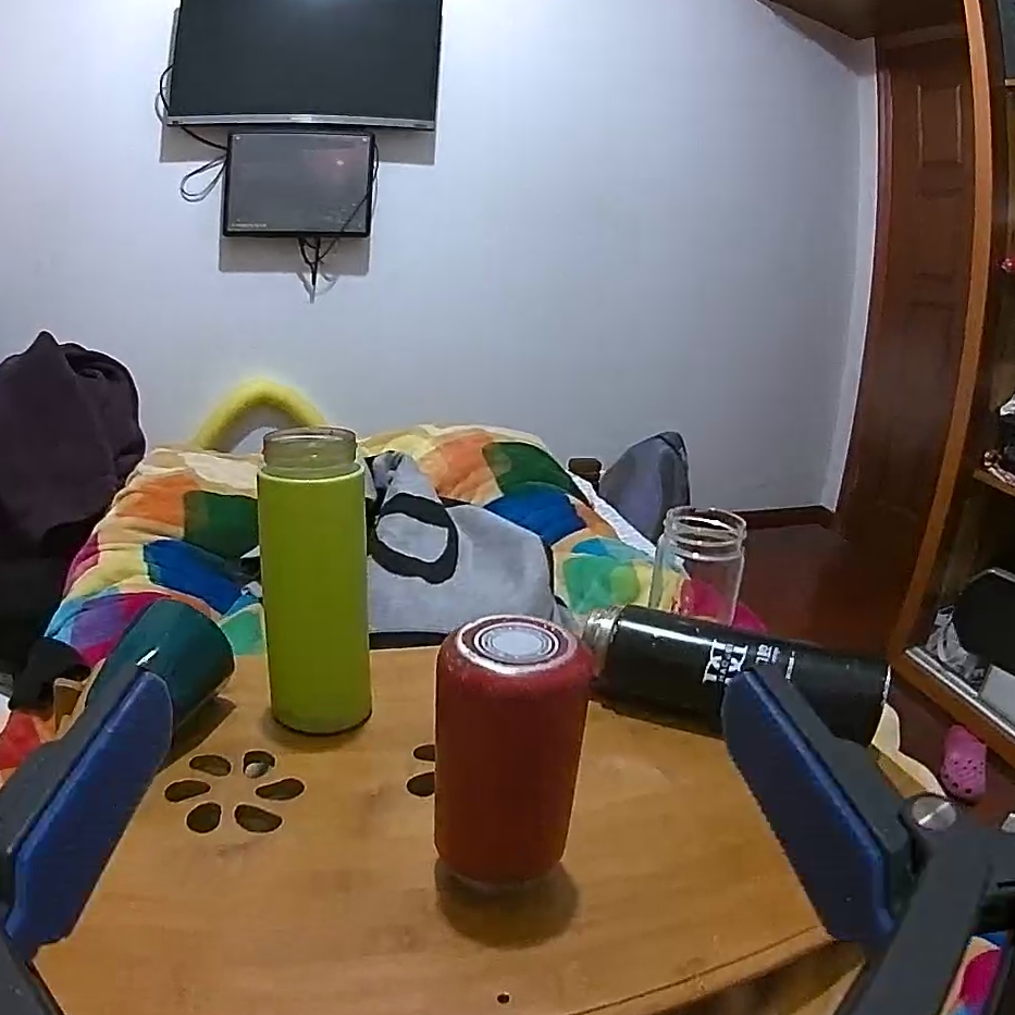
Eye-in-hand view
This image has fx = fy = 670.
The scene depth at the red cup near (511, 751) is 23.8 cm.
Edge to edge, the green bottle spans 6.3 cm.
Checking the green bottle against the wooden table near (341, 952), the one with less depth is the wooden table.
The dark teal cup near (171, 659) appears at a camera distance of 36.6 cm.
